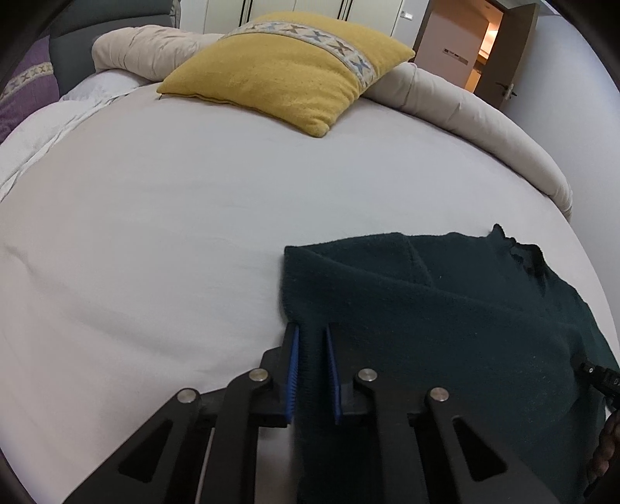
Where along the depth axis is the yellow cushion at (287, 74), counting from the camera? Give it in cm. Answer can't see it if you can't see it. 28.2 cm
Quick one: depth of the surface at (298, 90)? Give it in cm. 28.2 cm
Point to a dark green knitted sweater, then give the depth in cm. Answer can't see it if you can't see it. (446, 310), 13.5 cm
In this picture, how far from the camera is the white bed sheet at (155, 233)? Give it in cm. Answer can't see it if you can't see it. 15.1 cm
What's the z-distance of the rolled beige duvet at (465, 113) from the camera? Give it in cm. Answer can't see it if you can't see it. 42.8 cm
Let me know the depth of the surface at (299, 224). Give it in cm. 17.8 cm
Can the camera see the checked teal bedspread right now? no
